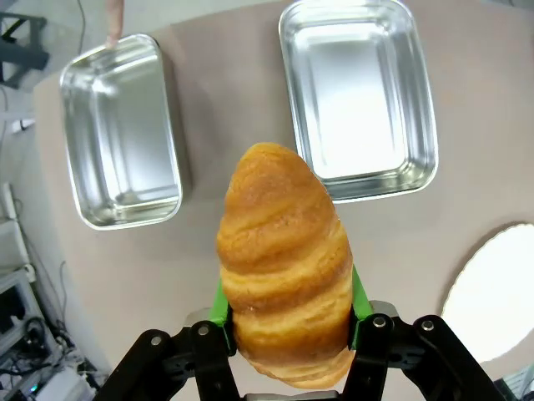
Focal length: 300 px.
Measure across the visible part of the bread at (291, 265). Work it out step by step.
True span ≈ 5.1 cm
Endpoints: (221, 267), (351, 265)
Apparent span = √((351 − 221)² + (267 − 265)²) = 130 px
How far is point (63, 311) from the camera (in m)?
1.455
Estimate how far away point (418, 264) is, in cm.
32.6
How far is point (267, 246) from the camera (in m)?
0.104
